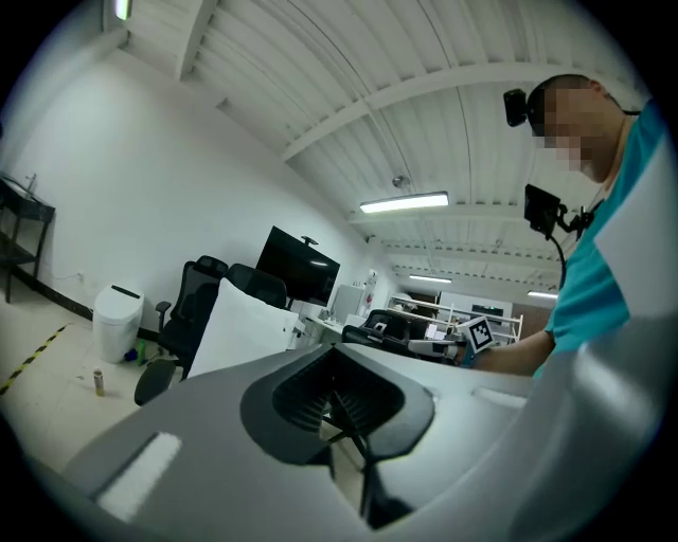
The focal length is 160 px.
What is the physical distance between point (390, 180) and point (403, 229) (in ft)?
4.267

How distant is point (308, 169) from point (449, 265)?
4091 mm

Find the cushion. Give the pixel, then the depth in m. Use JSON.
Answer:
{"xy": [238, 328], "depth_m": 0.547}

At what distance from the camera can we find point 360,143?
1.593 m

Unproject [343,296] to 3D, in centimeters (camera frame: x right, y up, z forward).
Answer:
(11.2, -51.1, 300.3)

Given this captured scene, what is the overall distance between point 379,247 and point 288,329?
3671 mm

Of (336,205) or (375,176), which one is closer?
(375,176)

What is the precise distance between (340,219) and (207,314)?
2.804 metres

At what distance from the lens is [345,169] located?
207.8 centimetres

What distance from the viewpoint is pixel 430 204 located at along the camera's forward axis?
162.0 cm

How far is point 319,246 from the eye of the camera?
2701mm

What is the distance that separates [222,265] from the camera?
136.1 cm

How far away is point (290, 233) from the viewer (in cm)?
225.4

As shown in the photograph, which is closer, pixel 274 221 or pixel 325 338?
pixel 274 221

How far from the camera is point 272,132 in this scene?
5.486ft

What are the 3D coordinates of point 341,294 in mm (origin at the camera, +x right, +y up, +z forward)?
(73, -478, 3050)

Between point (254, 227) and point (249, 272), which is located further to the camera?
point (254, 227)

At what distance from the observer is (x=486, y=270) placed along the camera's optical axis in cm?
327.0
